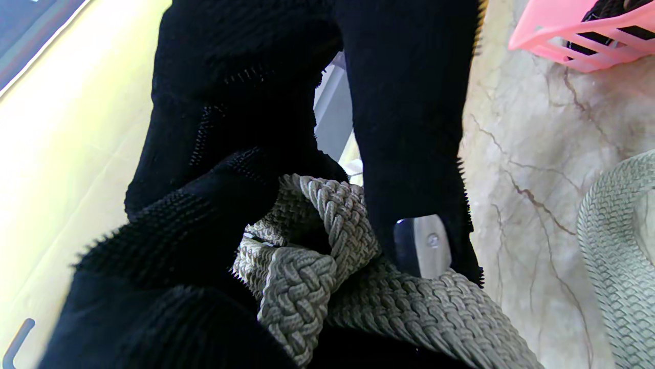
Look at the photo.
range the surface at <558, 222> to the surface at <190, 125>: 28.3cm.
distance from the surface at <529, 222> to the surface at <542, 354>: 11.6cm.
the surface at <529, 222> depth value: 26.2cm.
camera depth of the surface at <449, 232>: 6.1cm.
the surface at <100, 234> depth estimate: 35.7cm.
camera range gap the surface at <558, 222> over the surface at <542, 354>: 3.2cm.
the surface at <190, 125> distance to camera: 8.0cm.
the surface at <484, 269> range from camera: 29.6cm.
